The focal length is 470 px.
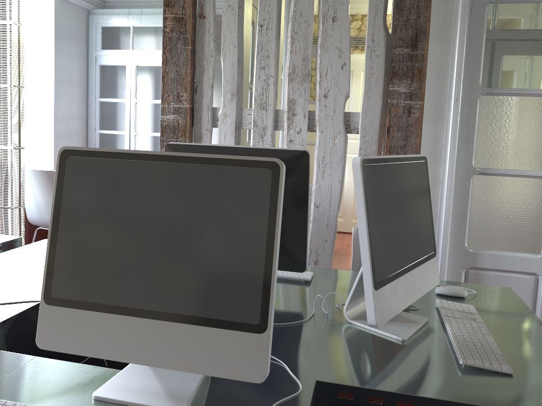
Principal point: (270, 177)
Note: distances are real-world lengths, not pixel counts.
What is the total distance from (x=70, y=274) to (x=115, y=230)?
0.43 ft

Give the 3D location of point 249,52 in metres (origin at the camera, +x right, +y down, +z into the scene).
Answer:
(-0.14, -0.82, 3.06)

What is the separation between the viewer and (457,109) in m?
2.36

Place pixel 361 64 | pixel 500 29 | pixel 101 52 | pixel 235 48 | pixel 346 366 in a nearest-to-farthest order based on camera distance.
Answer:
pixel 346 366 < pixel 500 29 < pixel 235 48 < pixel 361 64 < pixel 101 52

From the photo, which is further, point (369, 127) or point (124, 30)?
point (124, 30)

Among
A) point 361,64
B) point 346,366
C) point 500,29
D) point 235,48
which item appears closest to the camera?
point 346,366

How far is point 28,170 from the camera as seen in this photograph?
3.45m

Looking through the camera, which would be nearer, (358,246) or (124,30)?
(358,246)

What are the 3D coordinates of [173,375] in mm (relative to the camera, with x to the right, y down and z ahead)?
(-208, 423, 996)

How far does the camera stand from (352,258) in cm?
261

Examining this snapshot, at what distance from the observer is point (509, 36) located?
236 centimetres

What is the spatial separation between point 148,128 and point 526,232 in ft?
17.3

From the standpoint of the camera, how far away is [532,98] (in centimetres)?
237

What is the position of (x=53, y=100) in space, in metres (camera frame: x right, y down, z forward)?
(-2.65, -0.93, 5.71)

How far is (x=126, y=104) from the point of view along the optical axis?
6.26 metres

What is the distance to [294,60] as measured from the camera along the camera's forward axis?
2.58 meters

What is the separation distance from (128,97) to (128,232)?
18.6 feet

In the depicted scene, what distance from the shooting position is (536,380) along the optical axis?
41.8 inches

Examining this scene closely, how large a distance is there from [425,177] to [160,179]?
0.90 meters

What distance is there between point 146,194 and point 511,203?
6.93 feet

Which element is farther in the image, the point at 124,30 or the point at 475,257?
the point at 124,30

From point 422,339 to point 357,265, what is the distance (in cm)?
135

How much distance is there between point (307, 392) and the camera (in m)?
0.97
